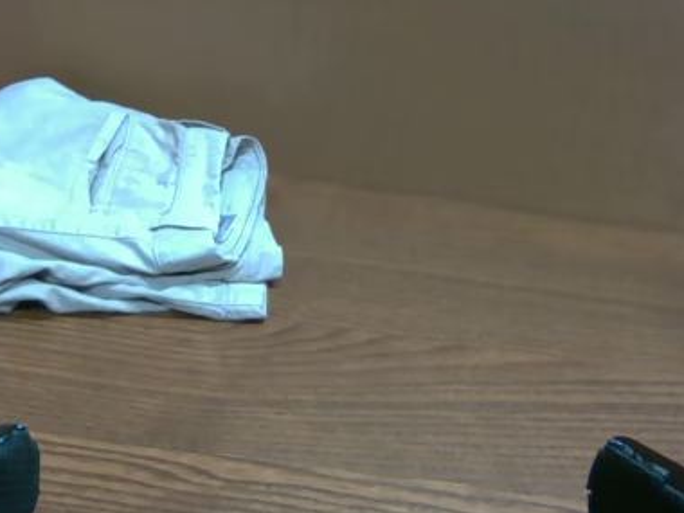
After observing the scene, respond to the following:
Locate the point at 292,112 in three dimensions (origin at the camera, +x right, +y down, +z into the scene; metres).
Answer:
(-0.050, -0.142, 0.574)

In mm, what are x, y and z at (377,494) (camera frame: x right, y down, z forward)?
(17, 118, 292)

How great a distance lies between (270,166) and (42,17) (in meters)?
0.25

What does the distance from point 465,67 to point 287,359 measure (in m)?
0.34

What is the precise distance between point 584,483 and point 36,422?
0.29m

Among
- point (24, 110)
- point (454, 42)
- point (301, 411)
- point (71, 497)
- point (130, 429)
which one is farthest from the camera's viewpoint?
point (454, 42)

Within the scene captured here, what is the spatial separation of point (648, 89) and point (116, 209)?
0.49m

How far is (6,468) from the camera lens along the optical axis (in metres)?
0.08

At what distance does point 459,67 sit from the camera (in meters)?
0.55

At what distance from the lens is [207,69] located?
1.810 feet

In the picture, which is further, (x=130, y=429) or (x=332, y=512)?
(x=130, y=429)

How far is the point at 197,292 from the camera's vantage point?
0.39m

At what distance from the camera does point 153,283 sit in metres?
0.38

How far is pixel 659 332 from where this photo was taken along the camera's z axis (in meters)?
0.46

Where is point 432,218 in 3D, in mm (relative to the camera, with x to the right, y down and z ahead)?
(88, -37, 580)

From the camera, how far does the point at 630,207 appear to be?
2.067 feet

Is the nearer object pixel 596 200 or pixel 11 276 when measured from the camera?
pixel 11 276

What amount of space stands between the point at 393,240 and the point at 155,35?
29.1 centimetres

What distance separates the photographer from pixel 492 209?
0.62m

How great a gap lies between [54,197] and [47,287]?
10.6 centimetres

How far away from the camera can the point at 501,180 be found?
2.012 ft

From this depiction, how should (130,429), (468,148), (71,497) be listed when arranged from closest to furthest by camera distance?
(71,497), (130,429), (468,148)

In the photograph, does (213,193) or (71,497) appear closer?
(71,497)
